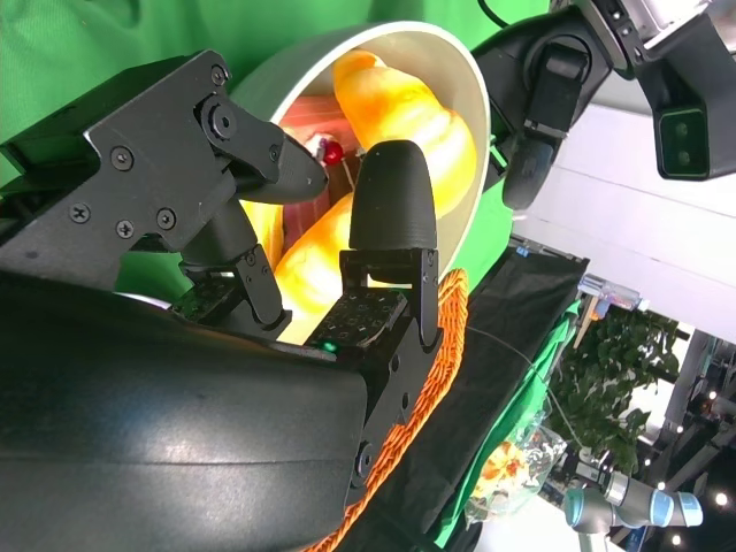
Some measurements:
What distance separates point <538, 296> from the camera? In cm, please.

Somewhere near 118 cm.

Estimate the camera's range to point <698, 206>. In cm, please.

Point <698, 206> sits about 226 cm away.

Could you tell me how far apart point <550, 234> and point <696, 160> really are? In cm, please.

Around 270 cm.

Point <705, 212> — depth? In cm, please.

Its depth is about 225 cm.

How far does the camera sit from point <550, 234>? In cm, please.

Around 285 cm.

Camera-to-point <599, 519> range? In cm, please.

Estimated at 133 cm.

